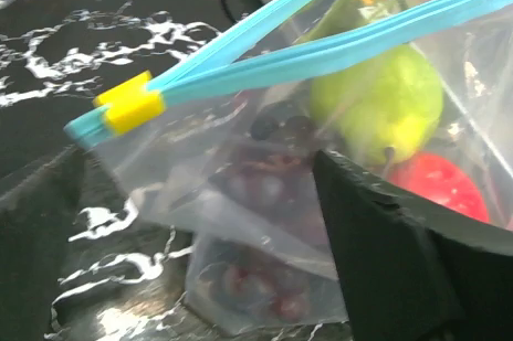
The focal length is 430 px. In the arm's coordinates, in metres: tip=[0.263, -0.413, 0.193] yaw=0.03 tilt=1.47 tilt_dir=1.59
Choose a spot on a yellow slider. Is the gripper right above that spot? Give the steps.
Yellow slider: at (135, 106)
Where the gripper would land: (199, 162)
Gap right in the picture ≈ -0.023 m
Gap up in the picture ≈ -0.007 m (measured parallel to the ground, though from here the point appears above the landing spot)
Picture right, in the arm's axes = (cos(yaw), sin(yaw)) = (cos(0.03), sin(0.03)) = (1.000, 0.030)
Picture up, in the arm's axes = (-sin(yaw), cos(yaw)) = (-0.030, 1.000)
Move = gap right × picture right + gap up × picture up = -0.023 × (1.000, 0.030) + (-0.007) × (-0.030, 1.000) = (-0.023, -0.008) m
Target = tip + move = (0.263, -0.413) + (-0.023, -0.008) = (0.240, -0.421) m
Distance to move = √((-0.023)² + (-0.008)²) = 0.024 m
Lined up (within 0.02 m)? 0.024 ≥ 0.02, so no
